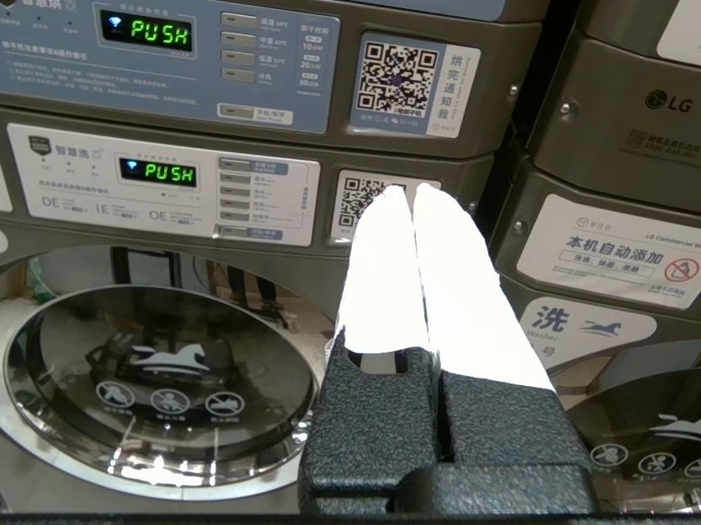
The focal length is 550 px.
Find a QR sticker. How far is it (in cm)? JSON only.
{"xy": [399, 67], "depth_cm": 45.8}
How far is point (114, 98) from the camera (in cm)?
46.1
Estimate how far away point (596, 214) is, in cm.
53.4
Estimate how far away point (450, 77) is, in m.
0.466
